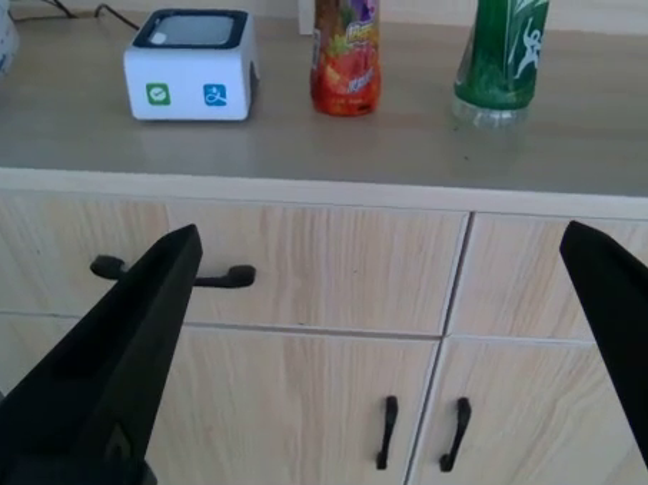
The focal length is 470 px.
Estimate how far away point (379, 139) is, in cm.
37.7
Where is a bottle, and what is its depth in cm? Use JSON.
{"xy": [346, 33], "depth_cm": 35.6}
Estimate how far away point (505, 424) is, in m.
0.503
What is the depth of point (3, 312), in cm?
41.2
